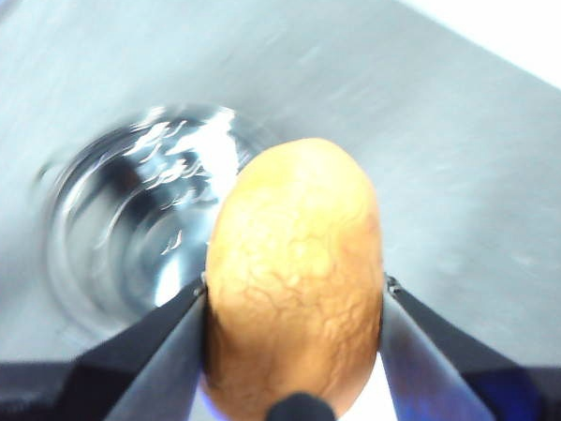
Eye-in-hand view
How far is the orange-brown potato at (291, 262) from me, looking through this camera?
Around 108 mm.
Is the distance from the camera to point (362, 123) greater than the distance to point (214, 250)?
Yes.
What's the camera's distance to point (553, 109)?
Around 585 mm.
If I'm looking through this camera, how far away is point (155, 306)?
Around 462 mm.
